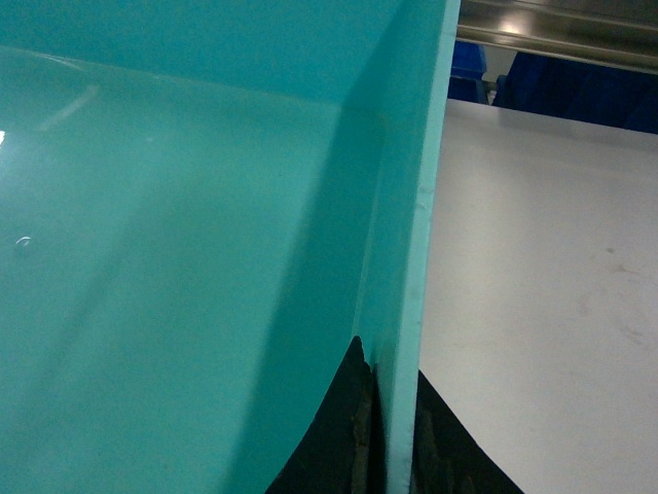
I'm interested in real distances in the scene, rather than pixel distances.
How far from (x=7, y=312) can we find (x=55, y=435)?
54mm

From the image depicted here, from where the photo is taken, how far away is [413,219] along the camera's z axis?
7.8 centimetres

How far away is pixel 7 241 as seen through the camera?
0.17 m

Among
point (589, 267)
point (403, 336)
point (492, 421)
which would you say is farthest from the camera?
point (589, 267)

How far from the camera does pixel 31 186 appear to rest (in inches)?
7.33

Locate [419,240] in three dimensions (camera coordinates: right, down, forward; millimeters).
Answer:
(16, -3, 77)

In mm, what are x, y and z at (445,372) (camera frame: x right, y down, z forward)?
(64, 68, 239)

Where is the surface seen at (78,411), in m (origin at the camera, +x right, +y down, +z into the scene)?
(-0.097, 0.059, 0.154)

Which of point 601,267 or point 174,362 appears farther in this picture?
point 601,267

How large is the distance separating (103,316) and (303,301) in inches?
3.26

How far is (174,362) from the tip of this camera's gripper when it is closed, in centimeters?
9.8

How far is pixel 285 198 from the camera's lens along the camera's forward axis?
191 mm

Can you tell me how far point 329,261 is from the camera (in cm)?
18.2

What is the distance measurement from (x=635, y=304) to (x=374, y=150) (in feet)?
0.72

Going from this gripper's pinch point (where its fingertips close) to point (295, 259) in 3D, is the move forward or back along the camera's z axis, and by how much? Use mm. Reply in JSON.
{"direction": "forward", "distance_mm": 81}

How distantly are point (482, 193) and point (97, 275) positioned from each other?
0.27 meters

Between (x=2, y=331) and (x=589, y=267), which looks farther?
(x=589, y=267)

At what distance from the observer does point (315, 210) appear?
0.623ft

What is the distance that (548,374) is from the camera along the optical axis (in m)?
0.25

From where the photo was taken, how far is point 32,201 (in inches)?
7.26

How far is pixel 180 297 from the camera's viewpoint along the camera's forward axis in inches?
6.81

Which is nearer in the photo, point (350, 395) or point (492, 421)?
point (350, 395)

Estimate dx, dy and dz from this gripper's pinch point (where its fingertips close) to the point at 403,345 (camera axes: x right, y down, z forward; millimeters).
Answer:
(3, -7, -29)

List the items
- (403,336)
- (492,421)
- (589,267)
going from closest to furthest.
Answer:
(403,336) → (492,421) → (589,267)

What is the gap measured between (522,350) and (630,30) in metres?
0.26

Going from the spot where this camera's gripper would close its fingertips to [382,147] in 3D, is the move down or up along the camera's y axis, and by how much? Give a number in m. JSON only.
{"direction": "up", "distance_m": 0.077}

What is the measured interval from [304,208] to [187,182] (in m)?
0.06
